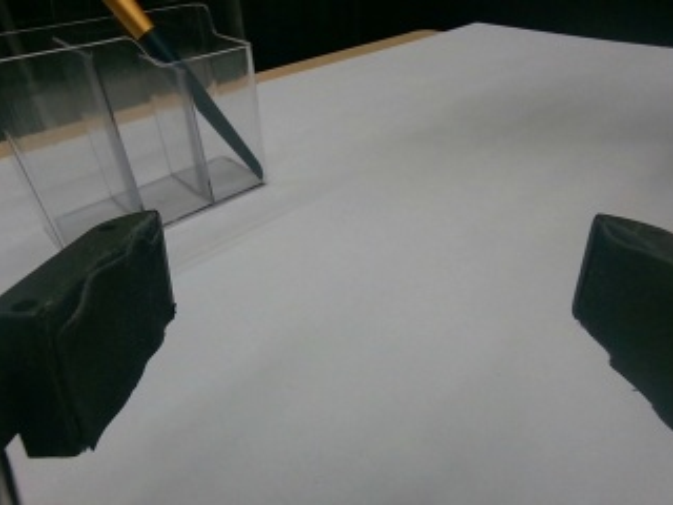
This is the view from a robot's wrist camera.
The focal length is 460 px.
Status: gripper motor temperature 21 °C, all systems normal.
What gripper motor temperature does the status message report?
21 °C
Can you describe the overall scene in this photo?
A clear plastic container with several compartments stands on a white surface, with a slender brush-like or pen-like object leaning inside it. Two dark gripper fingers reach in from the left and right edges. The background behind the surface is dark.
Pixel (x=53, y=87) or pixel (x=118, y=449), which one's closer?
pixel (x=118, y=449)
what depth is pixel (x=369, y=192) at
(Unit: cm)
29.1
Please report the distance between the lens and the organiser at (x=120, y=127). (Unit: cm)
22.3
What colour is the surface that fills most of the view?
The surface is white, looking slightly grey in the dim light.
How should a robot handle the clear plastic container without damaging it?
Grip a wall gently, keeping it upright.
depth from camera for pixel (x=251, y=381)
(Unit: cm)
17.5
